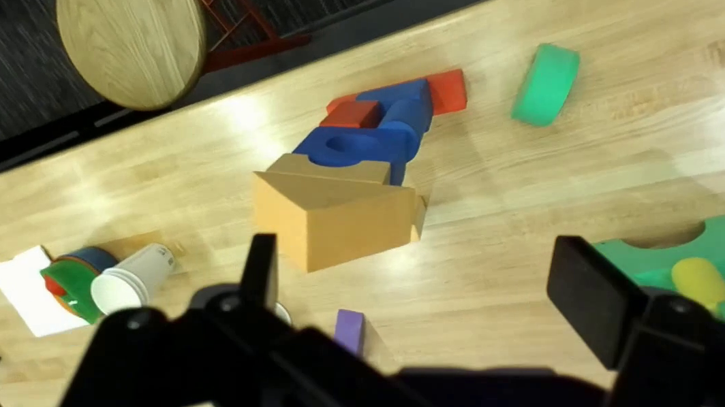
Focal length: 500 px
- The long orange block located at column 445, row 81 doesn't move. Which direction in the frame, up or down, does the purple block located at column 351, row 319 have to travel to reach it?
= up
- Does the width of the orange triangular block located at column 339, row 220 exceed 9cm?
= no
- On the screen, to get to the wedge-shaped orange block located at column 354, row 114, which vertical direction does the purple block located at column 351, row 319 need to take?
= up
- If the long orange block located at column 445, row 81 is the reference, is the orange triangular block located at column 339, row 220 closer to the camera or farther away?
= closer
- On the screen, which way vertically is the purple block located at column 351, row 319 from the orange triangular block located at column 339, row 220? Up or down?
= down
- If the robot picked up the wedge-shaped orange block located at column 354, row 114 and set it down at the purple block located at column 351, row 319, would the object move farther from the camera or closer to the camera?
= farther
